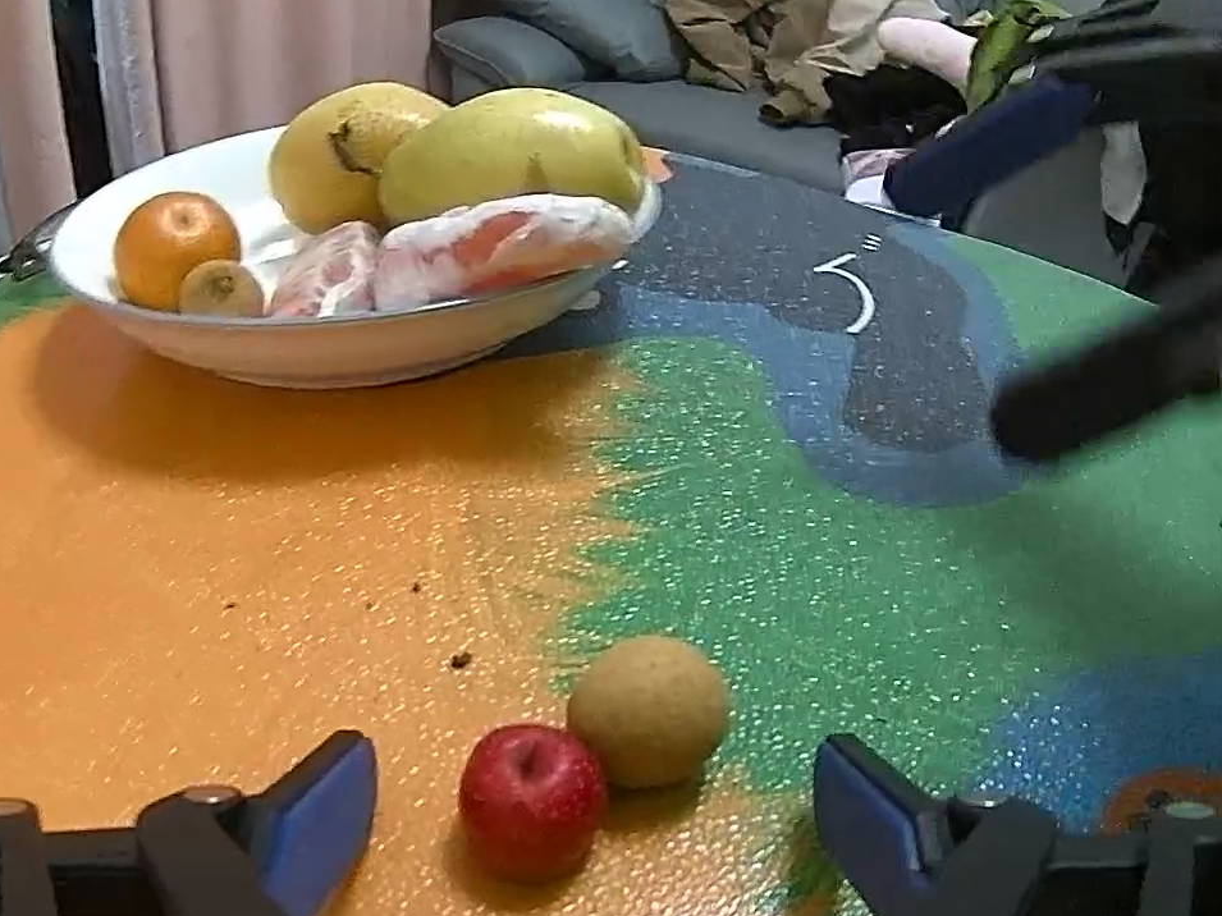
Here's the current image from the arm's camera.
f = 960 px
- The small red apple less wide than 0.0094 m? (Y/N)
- N
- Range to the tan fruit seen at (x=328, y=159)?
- 0.299 m
